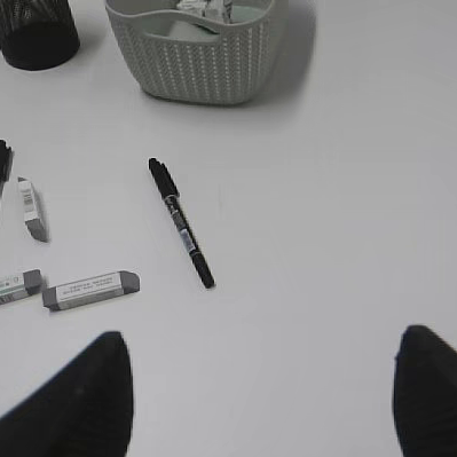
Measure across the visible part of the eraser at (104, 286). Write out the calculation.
Physical size ≈ 6.5 cm
Opposite edges: (44, 302), (138, 278)
Apparent size = √((138 − 44)² + (302 − 278)²) = 97 px
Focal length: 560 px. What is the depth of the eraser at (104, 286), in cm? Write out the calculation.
Depth = focal length × physical size ÷ apparent size = 560 × 6.5 ÷ 97 = 37.5 cm
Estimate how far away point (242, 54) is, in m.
0.475
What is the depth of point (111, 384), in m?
0.104
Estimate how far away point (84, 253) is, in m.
0.425
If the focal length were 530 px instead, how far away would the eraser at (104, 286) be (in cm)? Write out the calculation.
Depth = focal length × physical size ÷ apparent size = 530 × 6.5 ÷ 97 = 35.5 cm
